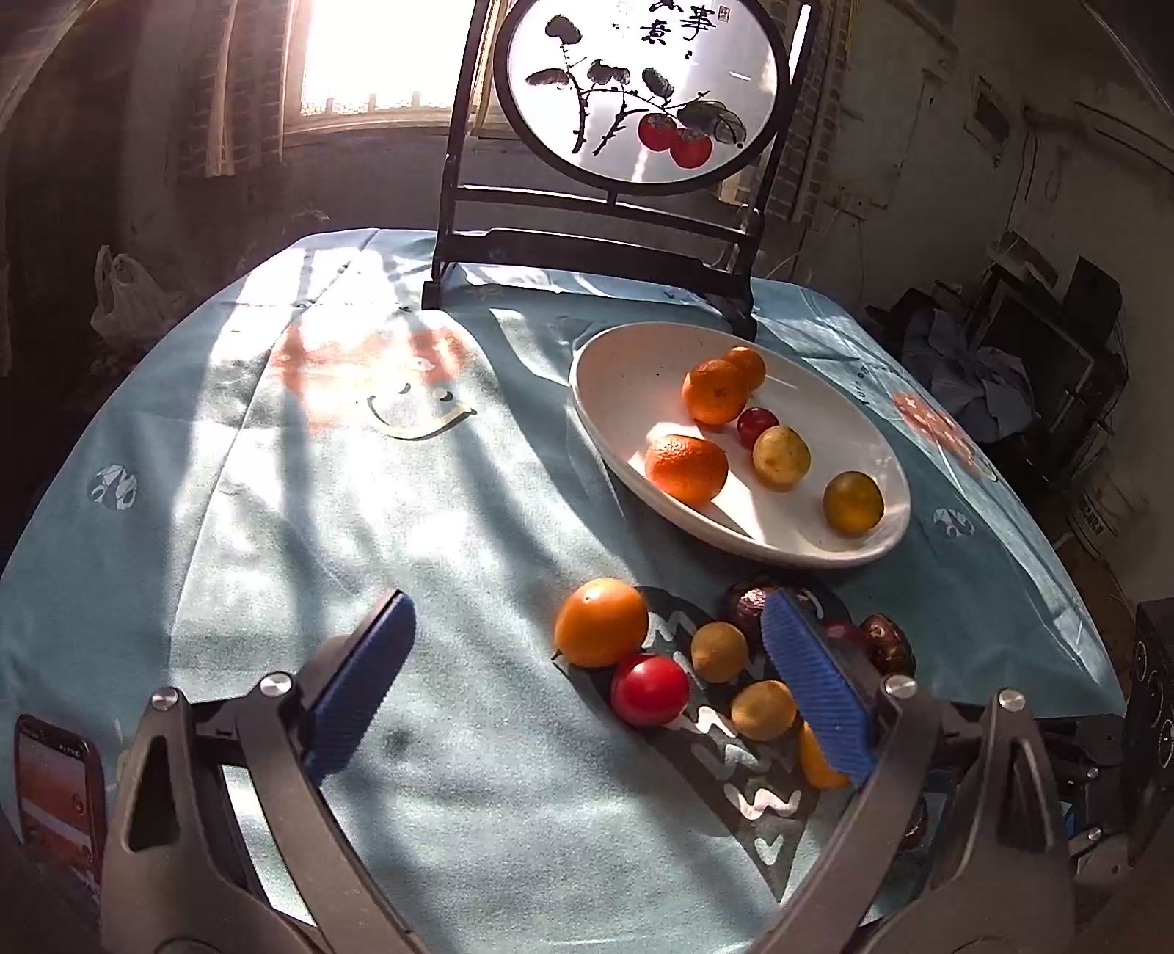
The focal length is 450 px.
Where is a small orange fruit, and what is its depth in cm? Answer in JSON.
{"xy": [690, 468], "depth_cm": 22.4}
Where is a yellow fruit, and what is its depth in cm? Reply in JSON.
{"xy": [719, 654], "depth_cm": 17.3}
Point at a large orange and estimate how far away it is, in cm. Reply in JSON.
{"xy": [601, 624], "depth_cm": 16.6}
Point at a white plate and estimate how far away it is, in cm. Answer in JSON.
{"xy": [629, 372], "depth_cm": 34.2}
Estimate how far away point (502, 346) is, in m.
0.346
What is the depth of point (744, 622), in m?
0.181
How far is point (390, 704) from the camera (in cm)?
14.4
